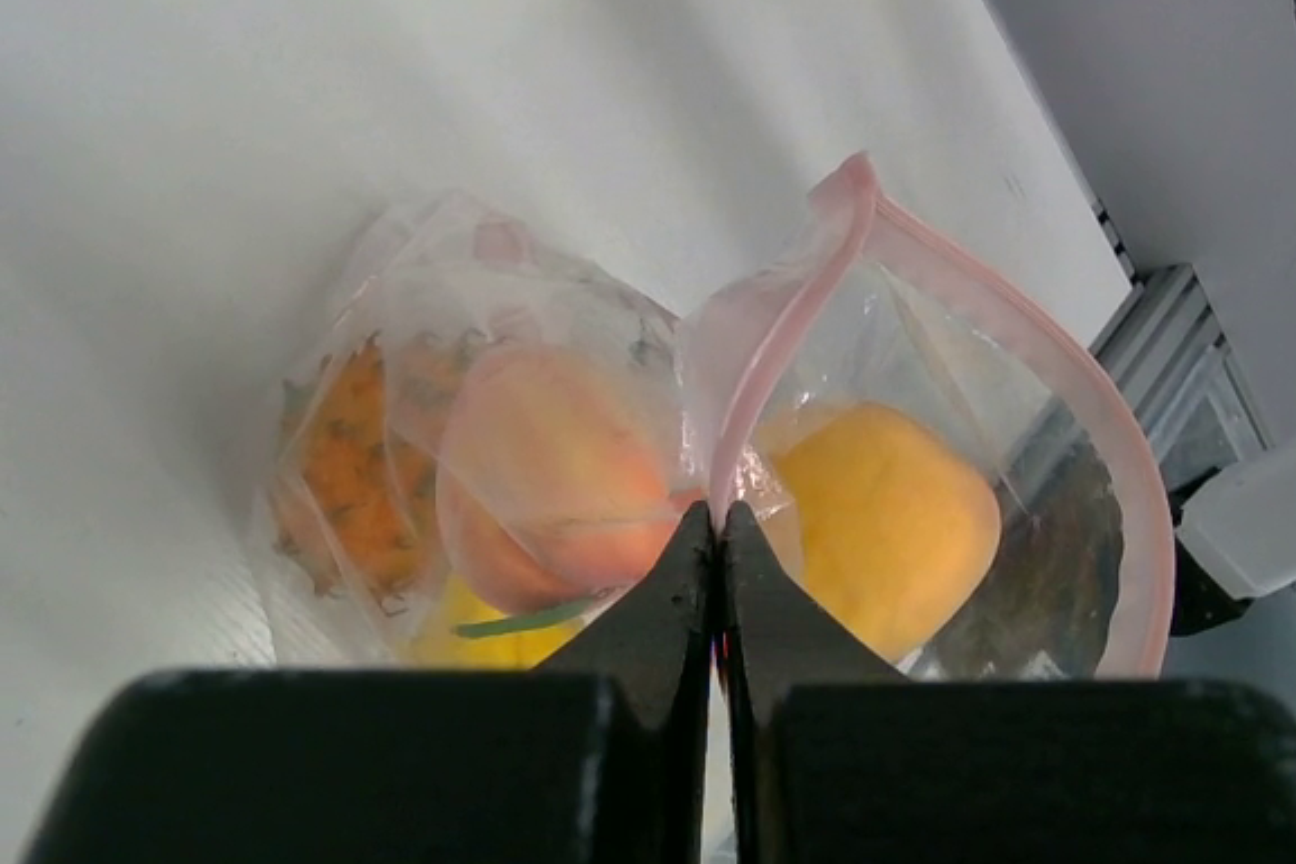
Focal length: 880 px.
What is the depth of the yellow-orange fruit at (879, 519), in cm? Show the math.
True size ≈ 6.5 cm
Edges: (796, 442), (966, 599)
Size in pixels = √((966 - 796)² + (599 - 442)²) = 231 px
Depth = focal length · true size / size in pixels = 880 · 6.5 / 231 = 24.8 cm
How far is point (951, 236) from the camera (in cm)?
57.5
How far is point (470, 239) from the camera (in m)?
0.40
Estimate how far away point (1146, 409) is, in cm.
67.5
